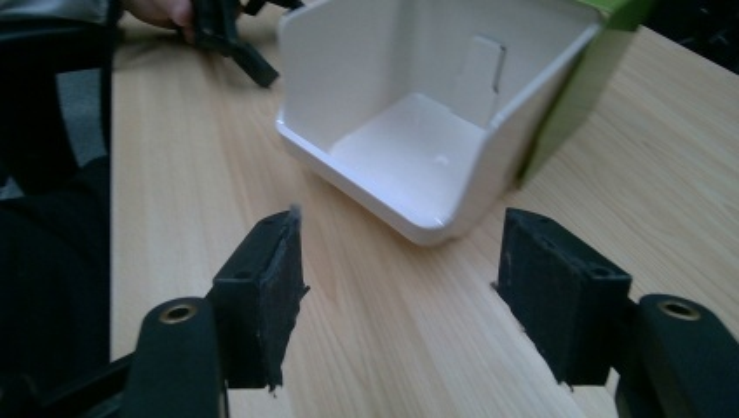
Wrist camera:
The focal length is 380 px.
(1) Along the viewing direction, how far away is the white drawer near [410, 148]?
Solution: 308 mm.
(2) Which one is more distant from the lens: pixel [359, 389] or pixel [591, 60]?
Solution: Pixel [591, 60].
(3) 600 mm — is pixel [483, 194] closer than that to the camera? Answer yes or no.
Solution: Yes.
